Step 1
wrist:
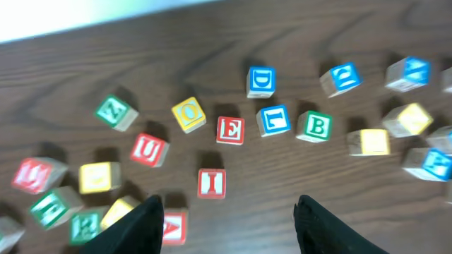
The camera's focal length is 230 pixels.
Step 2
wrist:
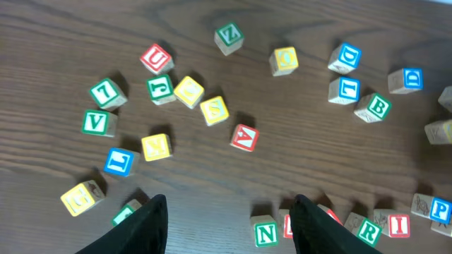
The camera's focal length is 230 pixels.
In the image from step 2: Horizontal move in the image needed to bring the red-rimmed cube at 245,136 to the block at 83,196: left.
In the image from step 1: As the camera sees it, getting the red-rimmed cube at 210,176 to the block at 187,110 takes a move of 2.7 cm to the left, 7.2 cm up and 1.3 cm forward.
